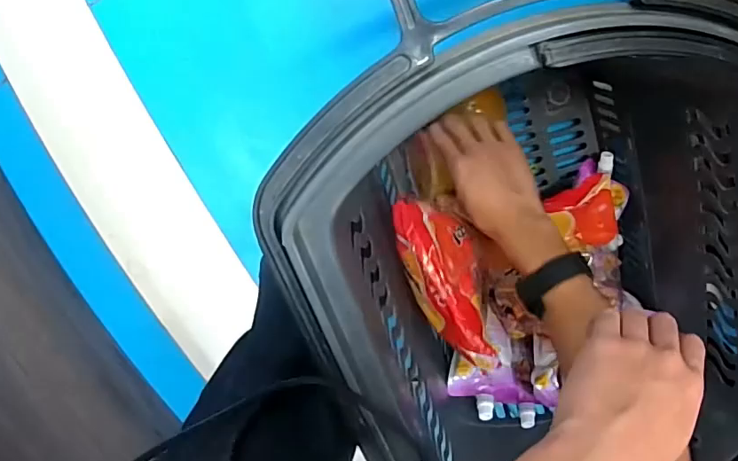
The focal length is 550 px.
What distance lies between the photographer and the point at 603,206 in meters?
0.547

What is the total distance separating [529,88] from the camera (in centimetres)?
58.2

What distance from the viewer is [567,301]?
0.417 m

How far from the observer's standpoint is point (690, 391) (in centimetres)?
23.2

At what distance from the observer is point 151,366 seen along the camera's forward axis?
76.5 cm

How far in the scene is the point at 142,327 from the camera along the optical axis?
755 millimetres

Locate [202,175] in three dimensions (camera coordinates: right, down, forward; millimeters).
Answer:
(-216, -71, 683)

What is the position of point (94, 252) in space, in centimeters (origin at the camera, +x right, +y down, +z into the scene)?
(-39.9, 3.3, 72.3)

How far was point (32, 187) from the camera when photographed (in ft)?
2.249

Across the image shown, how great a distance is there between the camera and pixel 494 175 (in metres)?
0.497

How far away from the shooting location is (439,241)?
475 mm

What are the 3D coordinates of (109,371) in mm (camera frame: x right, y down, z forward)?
(-390, 213, 735)
